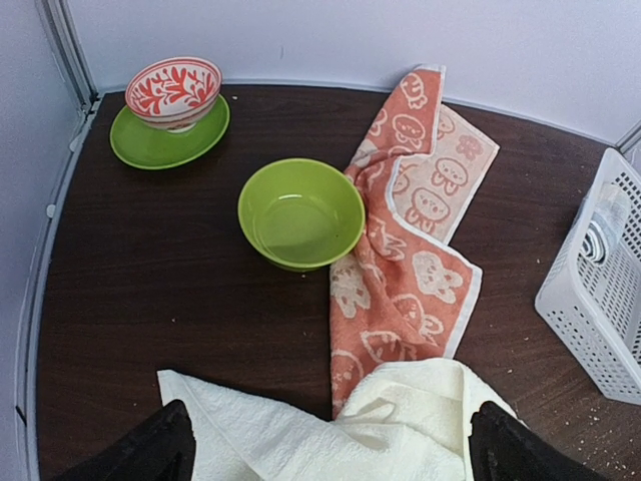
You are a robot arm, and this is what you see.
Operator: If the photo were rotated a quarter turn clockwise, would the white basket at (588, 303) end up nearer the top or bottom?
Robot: bottom
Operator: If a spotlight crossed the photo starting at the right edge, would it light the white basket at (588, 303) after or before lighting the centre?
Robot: before
